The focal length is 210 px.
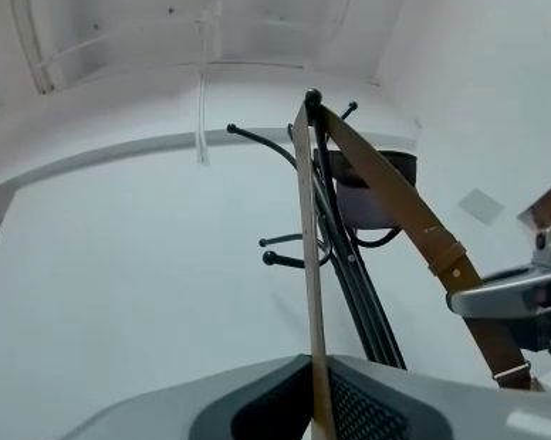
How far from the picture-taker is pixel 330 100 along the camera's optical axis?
4.466 feet

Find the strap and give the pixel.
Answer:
[314, 320]

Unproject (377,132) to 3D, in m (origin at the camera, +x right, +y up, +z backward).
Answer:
(0.588, 0.544, -1.173)

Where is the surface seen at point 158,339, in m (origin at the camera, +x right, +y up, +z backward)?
(-0.320, -0.302, -0.490)

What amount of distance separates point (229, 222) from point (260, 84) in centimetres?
114.5

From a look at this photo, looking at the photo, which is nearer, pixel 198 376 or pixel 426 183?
pixel 198 376

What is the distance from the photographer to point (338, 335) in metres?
0.513

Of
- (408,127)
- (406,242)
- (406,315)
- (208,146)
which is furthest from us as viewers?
(408,127)

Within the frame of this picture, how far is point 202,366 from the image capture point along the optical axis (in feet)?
1.491

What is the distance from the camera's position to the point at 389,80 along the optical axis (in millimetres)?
1609

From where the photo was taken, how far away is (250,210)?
77.3 centimetres

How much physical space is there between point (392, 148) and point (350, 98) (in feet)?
1.699

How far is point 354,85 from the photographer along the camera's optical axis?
63.65 inches

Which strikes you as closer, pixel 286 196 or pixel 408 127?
pixel 286 196

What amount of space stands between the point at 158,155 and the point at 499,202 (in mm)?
1771

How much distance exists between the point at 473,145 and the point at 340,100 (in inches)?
36.44

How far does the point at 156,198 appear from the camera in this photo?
0.795 metres

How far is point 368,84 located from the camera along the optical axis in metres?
1.713
